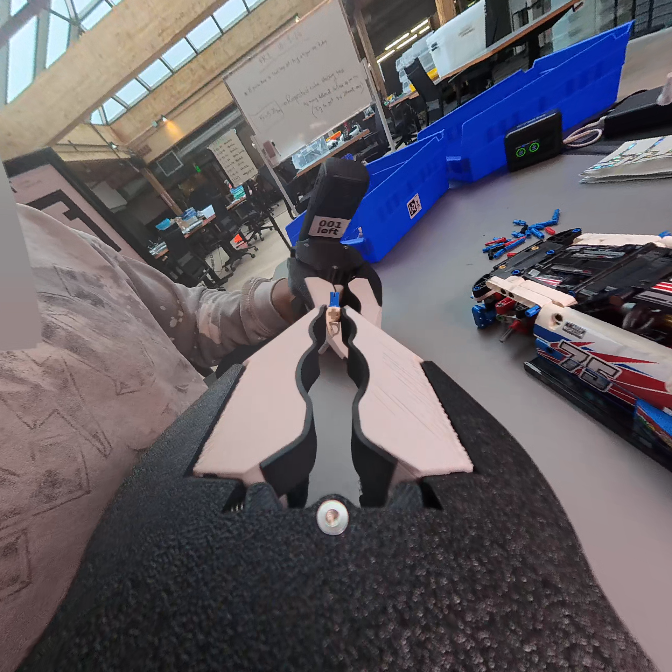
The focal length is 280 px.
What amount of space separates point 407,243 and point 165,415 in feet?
1.401

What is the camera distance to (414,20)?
499.0 centimetres

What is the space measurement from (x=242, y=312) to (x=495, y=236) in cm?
35.8

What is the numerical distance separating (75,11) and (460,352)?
23.096ft

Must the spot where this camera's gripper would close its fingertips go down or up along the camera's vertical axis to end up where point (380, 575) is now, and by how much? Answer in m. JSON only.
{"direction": "down", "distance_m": 0.052}

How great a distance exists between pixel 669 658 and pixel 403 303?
0.301 meters

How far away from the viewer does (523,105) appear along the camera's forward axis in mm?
472

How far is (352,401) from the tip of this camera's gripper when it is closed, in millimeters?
143

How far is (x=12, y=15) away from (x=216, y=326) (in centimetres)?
640.9

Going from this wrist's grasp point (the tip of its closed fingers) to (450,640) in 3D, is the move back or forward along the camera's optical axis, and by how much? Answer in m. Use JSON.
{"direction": "back", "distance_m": 0.114}

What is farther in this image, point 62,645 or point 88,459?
point 88,459

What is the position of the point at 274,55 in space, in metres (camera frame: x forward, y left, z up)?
(1.903, 0.412, 1.894)

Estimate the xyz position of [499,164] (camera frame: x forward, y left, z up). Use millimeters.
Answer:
(527, -305, 320)

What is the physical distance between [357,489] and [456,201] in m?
0.515

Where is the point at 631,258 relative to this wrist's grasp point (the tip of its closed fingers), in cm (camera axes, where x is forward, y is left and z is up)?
(2.4, -18.5, 3.4)

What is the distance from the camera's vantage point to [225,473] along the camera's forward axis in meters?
0.063

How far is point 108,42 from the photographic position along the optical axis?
3798mm

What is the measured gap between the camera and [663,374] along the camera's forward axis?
0.424ft

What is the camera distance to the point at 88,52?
380.7 cm

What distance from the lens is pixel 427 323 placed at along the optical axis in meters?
0.303

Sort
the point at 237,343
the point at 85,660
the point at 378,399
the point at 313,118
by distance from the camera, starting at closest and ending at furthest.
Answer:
the point at 85,660
the point at 378,399
the point at 237,343
the point at 313,118

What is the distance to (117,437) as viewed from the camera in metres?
0.226

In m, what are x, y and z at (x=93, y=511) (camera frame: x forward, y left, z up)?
(0.194, 0.167, -0.121)

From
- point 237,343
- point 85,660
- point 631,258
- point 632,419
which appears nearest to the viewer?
point 85,660

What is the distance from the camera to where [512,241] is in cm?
33.1

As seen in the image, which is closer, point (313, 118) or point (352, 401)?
point (352, 401)
